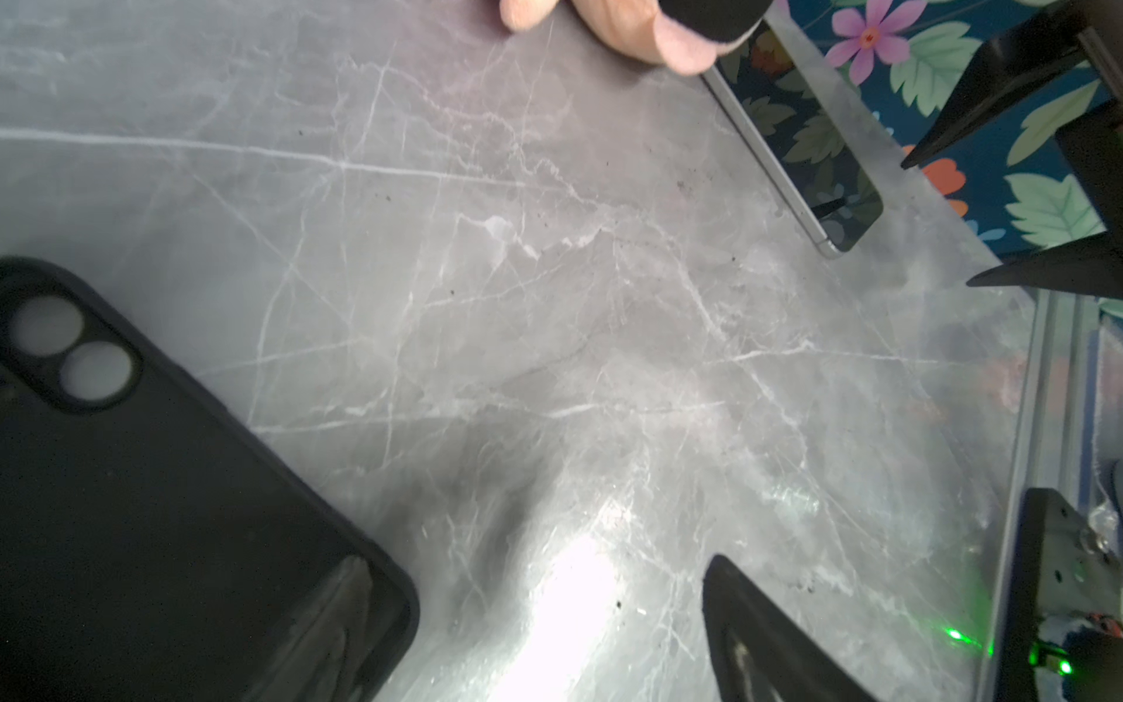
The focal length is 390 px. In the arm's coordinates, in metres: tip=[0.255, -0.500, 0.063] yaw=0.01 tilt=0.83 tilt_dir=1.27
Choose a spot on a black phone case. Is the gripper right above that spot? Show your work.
Black phone case: at (169, 542)
Going straight down, the gripper lands at: (493, 554)
Error right in the image ≈ -0.093 m
Error up in the image ≈ 0.008 m
Image right, in the arm's axes = (cos(yaw), sin(yaw)) = (cos(0.01), sin(0.01)) = (1.000, 0.010)
Image up, in the arm's axes = (-sin(yaw), cos(yaw)) = (-0.010, 1.000)
Move = error right × image right + error up × image up = -0.093 × (1.000, 0.010) + 0.008 × (-0.010, 1.000) = (-0.093, 0.007) m
New position = tip + move = (0.255, -0.500) + (-0.093, 0.007) = (0.162, -0.493) m
Length of the move = √((-0.093)² + 0.007²) = 0.093 m
Lined up (within 0.02 m)? 0.093 ≥ 0.02, so no
